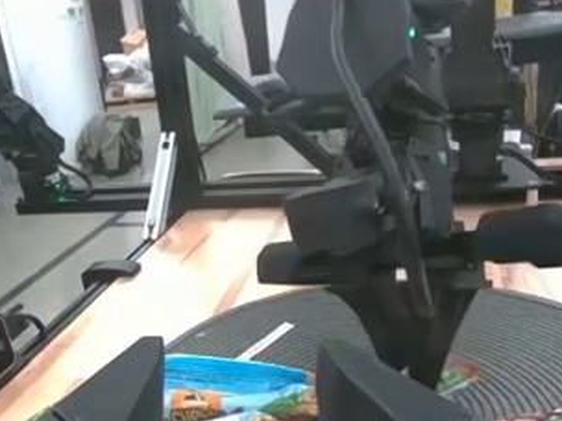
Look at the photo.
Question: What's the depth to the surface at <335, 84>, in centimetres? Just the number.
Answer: 28.8

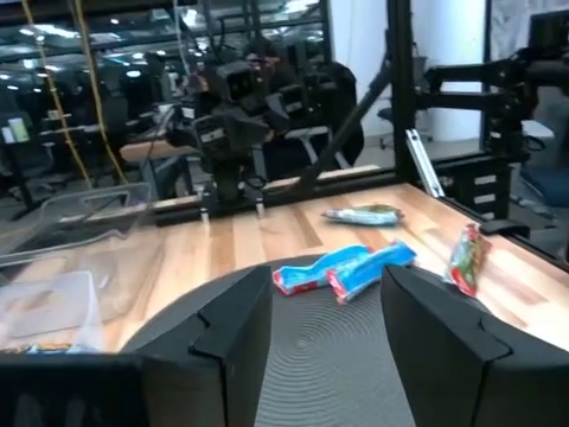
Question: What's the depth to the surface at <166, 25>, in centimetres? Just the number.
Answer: 339.3

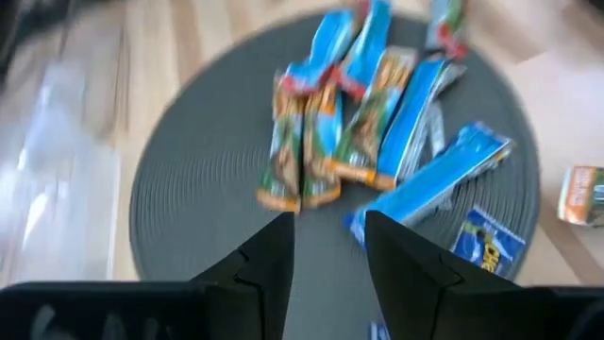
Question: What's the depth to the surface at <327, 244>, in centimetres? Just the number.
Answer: 24.8

